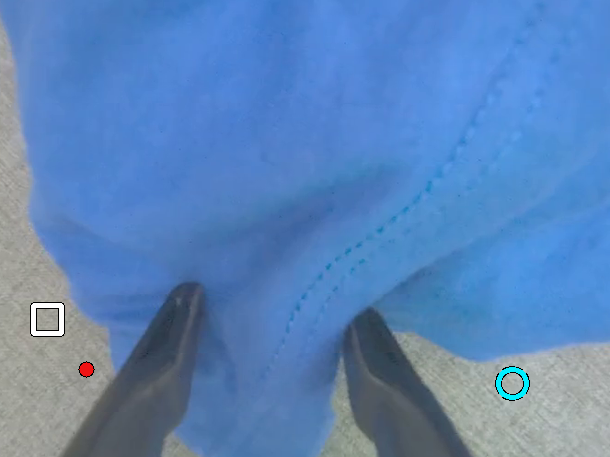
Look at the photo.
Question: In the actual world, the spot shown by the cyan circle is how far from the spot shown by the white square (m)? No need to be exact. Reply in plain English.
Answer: Between the spot shown by the cyan circle and the spot shown by the white square, the distance is 0.13 meters.

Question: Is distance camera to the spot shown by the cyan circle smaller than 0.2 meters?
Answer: yes

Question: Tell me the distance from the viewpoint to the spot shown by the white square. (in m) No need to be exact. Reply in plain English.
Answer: The distance from the camera to the spot shown by the white square is 0.12 meters.

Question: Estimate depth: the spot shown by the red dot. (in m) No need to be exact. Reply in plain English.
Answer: In this image, the depth of the spot shown by the red dot is roughly 0.12 meters.

